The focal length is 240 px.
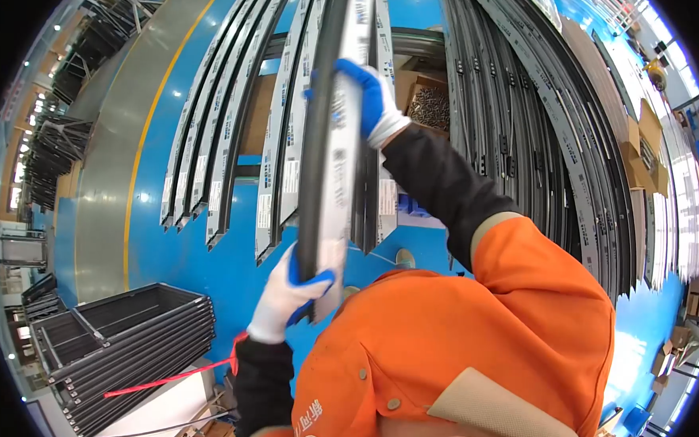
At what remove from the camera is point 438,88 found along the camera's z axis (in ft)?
2.09

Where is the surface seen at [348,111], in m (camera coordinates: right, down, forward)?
(-0.002, -0.145, 0.308)

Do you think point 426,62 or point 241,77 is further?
point 426,62

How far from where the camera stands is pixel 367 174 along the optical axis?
1.705 feet

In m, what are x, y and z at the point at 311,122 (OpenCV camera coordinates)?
(-0.061, -0.152, 0.360)

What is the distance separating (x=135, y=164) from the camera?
5.269 feet

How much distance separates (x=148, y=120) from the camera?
69.59 inches

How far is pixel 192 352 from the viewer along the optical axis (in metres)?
1.18

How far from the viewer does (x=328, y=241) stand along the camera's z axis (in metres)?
0.32

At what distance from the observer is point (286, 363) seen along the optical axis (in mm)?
283

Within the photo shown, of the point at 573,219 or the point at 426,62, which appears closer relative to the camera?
the point at 573,219

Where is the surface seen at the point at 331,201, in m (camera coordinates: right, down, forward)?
(-0.024, -0.023, 0.319)

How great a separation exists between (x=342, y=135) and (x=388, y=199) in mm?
191

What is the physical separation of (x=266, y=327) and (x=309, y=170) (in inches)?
9.22

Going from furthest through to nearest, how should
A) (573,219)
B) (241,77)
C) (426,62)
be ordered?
(426,62) > (241,77) > (573,219)

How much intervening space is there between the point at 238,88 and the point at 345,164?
0.47 m

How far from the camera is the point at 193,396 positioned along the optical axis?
1099 millimetres

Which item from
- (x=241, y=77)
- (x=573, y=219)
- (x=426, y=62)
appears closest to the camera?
(x=573, y=219)

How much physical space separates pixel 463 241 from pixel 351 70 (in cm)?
27.4

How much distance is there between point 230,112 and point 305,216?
1.337 ft

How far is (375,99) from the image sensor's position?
0.985 feet

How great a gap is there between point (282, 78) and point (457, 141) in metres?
0.44
